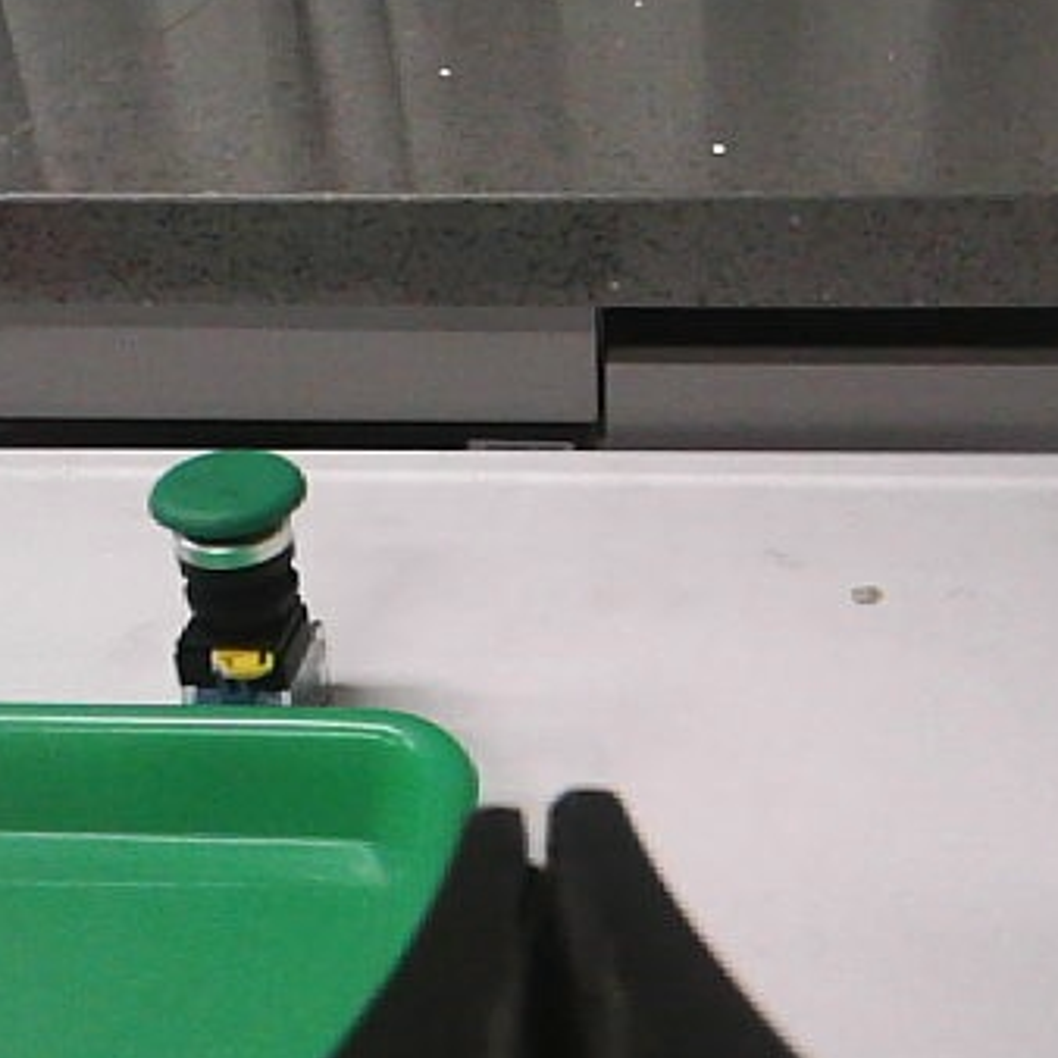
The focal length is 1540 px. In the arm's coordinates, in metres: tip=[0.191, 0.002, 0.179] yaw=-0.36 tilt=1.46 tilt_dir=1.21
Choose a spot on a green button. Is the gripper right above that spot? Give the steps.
Green button: pixel (220, 499)
Spot straight below the gripper: below the image
Gap right in the image ≈ -0.083 m
Gap up in the image ≈ 0.246 m
Image right, in the arm's axes = (cos(yaw), sin(yaw)) = (cos(-0.36), sin(-0.36)) = (0.936, -0.352)
Image up, in the arm's axes = (-sin(yaw), cos(yaw)) = (0.352, 0.936)
Move = gap right × image right + gap up × image up = -0.083 × (0.936, -0.352) + 0.246 × (0.352, 0.936) = (0.009, 0.259) m
Target = tip + move = (0.191, 0.002) + (0.009, 0.259) = (0.200, 0.261) m
Length of the move = √(0.009² + 0.259²) = 0.259 m
Lined up (within 0.02 m)? 0.259 ≥ 0.02, so no
